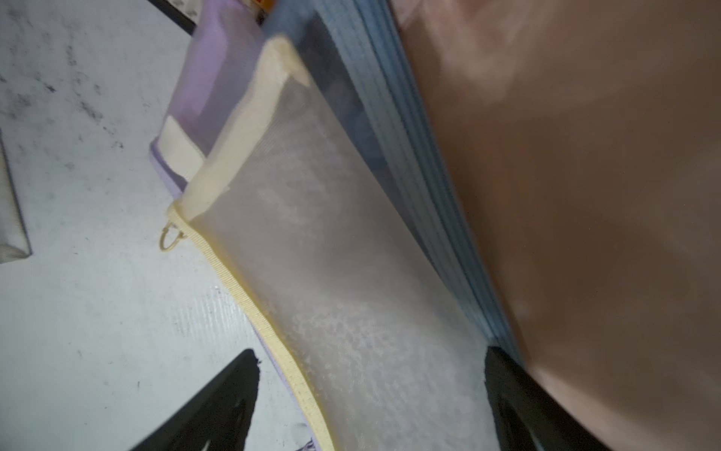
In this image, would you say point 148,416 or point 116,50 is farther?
point 148,416

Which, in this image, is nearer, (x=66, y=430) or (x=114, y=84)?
(x=114, y=84)

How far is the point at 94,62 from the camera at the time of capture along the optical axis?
0.14 meters

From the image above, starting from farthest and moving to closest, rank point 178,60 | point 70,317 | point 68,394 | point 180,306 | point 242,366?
point 68,394, point 70,317, point 180,306, point 178,60, point 242,366

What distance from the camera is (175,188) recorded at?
0.15 m

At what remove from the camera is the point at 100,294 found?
7.45 inches

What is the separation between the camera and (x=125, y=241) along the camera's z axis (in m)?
0.17

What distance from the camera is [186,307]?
0.17 m

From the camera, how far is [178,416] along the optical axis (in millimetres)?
65

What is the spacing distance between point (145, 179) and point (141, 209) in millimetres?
20

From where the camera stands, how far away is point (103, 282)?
185 millimetres

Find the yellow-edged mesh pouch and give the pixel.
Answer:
[331, 254]

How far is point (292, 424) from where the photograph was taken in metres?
0.18

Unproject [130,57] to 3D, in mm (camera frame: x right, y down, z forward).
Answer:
(-128, -83, 137)

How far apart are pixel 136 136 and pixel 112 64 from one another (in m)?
0.04

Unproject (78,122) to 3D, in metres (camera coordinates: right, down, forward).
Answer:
(-0.177, -0.056, 0.155)

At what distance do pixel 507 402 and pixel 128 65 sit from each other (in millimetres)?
230

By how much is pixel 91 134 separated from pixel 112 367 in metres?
0.17
